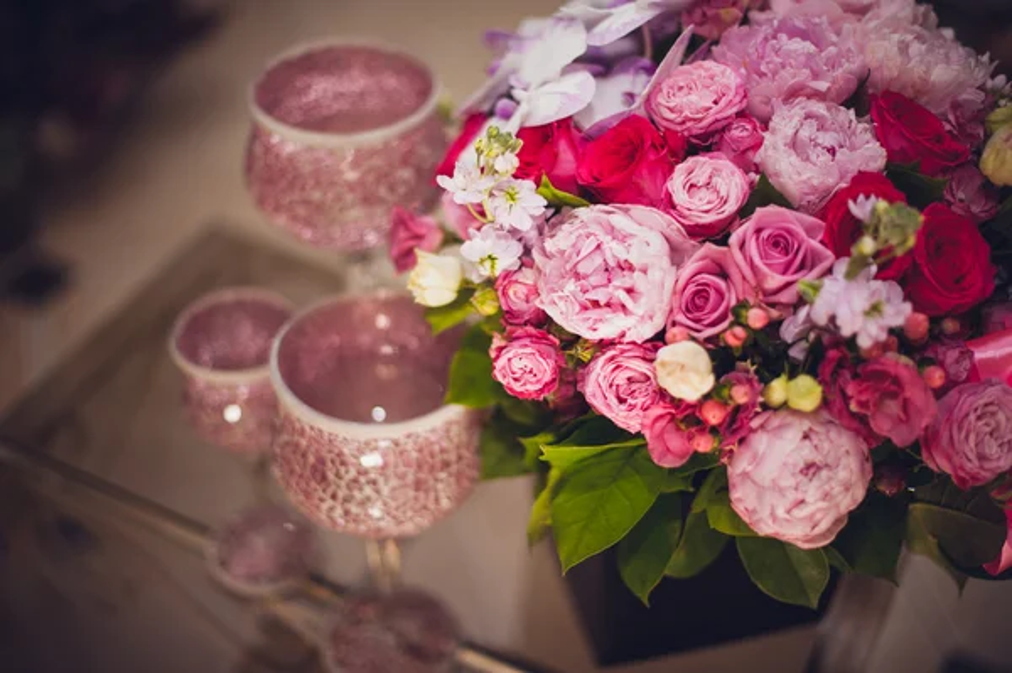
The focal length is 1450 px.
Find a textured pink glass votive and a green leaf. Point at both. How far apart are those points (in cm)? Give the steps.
Textured pink glass votive: at (370, 419), depth ≈ 85.3 cm
Green leaf: at (602, 501), depth ≈ 71.8 cm
Difference in the image plane ≈ 13.2 cm
Depth difference = 85.3 - 71.8 = 13.5 cm
Straight-line distance = √(difference in the image plane² + depth difference²) = √(13.2² + 13.5²) = 18.9 cm
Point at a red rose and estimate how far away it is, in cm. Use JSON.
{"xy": [948, 263], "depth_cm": 64.6}
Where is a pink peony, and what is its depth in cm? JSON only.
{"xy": [611, 270], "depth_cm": 65.8}
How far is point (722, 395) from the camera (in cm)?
64.8
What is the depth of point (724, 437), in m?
0.662
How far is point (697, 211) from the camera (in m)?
0.663
